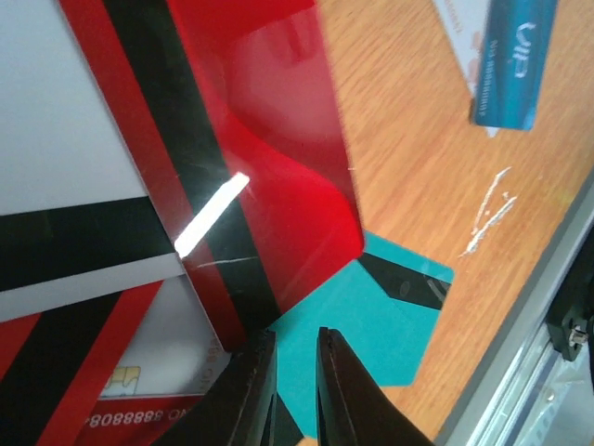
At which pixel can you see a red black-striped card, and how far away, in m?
(278, 167), 0.088 m

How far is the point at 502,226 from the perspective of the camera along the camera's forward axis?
0.177 meters

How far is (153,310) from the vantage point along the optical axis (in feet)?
0.252

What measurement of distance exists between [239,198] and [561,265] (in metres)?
0.250

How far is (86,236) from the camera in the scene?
65 millimetres

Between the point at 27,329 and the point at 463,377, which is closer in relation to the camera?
the point at 27,329

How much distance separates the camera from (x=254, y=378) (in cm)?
6.8

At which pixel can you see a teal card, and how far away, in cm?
[390,325], 13.7 cm

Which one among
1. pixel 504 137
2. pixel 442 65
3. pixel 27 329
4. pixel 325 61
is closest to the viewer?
pixel 27 329

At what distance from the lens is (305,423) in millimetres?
118

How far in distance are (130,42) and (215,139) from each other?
0.023 metres

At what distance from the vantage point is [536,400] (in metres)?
0.259

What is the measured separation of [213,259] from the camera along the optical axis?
8.2 centimetres

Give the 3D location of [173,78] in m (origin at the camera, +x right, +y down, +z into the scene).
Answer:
(-0.023, -0.027, 0.068)

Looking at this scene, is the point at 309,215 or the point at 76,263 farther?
the point at 309,215

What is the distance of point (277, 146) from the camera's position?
0.283ft

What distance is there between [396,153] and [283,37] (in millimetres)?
55

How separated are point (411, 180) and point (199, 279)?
81 mm

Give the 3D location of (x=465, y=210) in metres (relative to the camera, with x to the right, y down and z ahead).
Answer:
(0.072, -0.004, 0.152)
